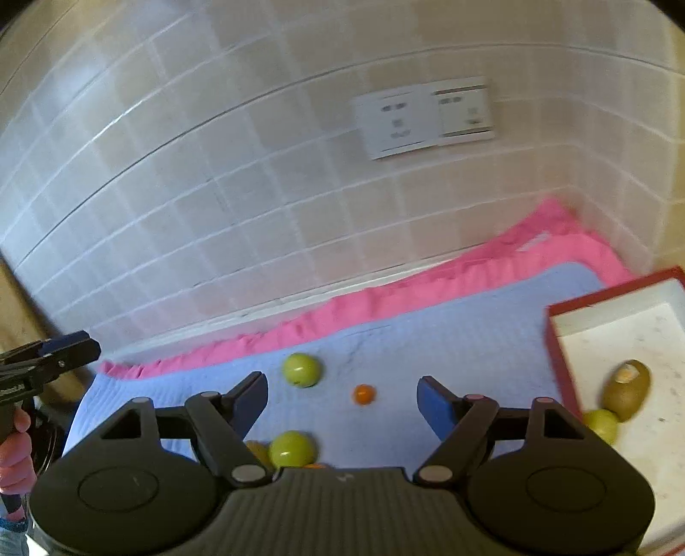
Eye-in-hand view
<question>what depth is the spot at pixel (x=421, y=144) at
Measure in centimetres. No need to be exact. Reply in plain English.</question>
<answer>Judging by eye, the spot at pixel (x=421, y=144) is 35 cm from the camera.</answer>
<question>Can you tell if the spot at pixel (x=210, y=170) is more than 10 cm away from the camera?</question>
<answer>Yes</answer>
<question>Need depth of the tiled wall at pixel (x=257, y=193) from the camera. Measure in centimetres. No need to be exact. Reply in plain English.</question>
<answer>The tiled wall at pixel (x=257, y=193) is at a depth of 39 cm.</answer>
<question>Camera-wise, the socket plate at pixel (x=424, y=118) or the green fruit at pixel (x=602, y=424), which is closer? Reply in plain English.</question>
<answer>Between the socket plate at pixel (x=424, y=118) and the green fruit at pixel (x=602, y=424), the lens is nearest to the green fruit.</answer>
<question>depth from camera for the pink towel at pixel (x=428, y=287)
Measure in centimetres. No need to be exact. Reply in plain English.</question>
<answer>The photo places the pink towel at pixel (x=428, y=287) at a depth of 45 cm.</answer>
<question>Measure how far the green fruit at pixel (x=602, y=424) and the small orange fruit at pixel (x=364, y=394) are from each other. Measure in centimetres. No need to be exact. Reply in plain English.</question>
<answer>The distance separating the green fruit at pixel (x=602, y=424) and the small orange fruit at pixel (x=364, y=394) is roughly 26 cm.</answer>
<question>distance camera the blue cloth at pixel (x=450, y=342)
Measure in centimetres. No need to be exact. Reply in plain English.</question>
<answer>The depth of the blue cloth at pixel (x=450, y=342) is 39 cm.</answer>
<question>From where this photo was taken, how far away is the small orange fruit at pixel (x=364, y=394)? Measure in centimetres. No need to be exact. Reply in plain English.</question>
<answer>The photo places the small orange fruit at pixel (x=364, y=394) at a depth of 36 cm.</answer>
